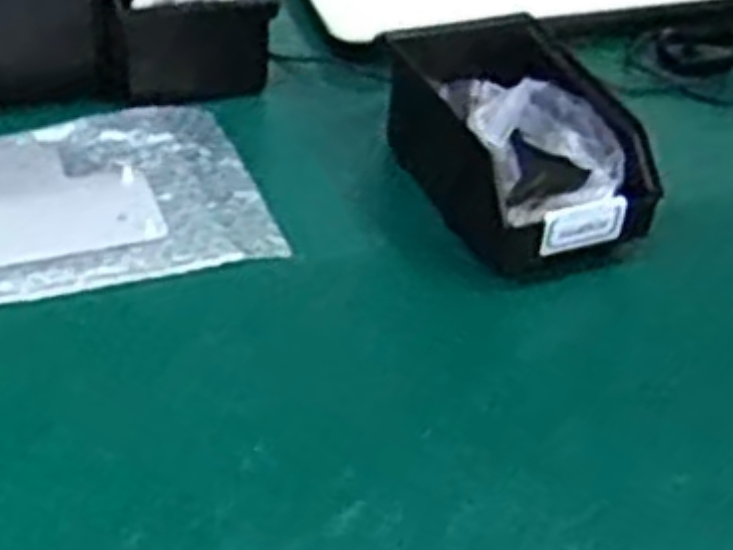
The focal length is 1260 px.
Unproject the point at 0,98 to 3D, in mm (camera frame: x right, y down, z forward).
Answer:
(-230, -111, 793)

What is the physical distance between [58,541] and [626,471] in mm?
268

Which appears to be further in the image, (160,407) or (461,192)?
(461,192)

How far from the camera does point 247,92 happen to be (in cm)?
84.6

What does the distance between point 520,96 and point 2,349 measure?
1.087ft

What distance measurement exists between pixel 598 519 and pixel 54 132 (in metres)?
0.414

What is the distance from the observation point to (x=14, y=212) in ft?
2.383

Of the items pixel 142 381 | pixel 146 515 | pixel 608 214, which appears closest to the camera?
pixel 146 515

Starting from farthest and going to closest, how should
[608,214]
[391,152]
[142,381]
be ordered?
[391,152]
[608,214]
[142,381]

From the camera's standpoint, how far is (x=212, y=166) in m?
0.775

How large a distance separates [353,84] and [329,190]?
4.50 inches

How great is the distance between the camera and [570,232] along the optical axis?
70.2 centimetres

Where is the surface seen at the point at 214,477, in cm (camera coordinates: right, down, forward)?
(-7.1, 9.4, 59.4)

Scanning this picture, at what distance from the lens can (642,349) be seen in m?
0.673

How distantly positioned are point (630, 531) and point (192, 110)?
396 mm

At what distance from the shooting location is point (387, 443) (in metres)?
0.622

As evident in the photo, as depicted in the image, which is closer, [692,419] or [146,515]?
[146,515]

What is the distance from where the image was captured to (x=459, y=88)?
78.6cm

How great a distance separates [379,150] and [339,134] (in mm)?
40

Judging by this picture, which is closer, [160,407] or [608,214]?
[160,407]

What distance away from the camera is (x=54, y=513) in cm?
57.1

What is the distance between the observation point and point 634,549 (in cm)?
58.1

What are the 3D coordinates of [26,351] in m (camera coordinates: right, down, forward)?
(-0.171, 0.039, 0.642)
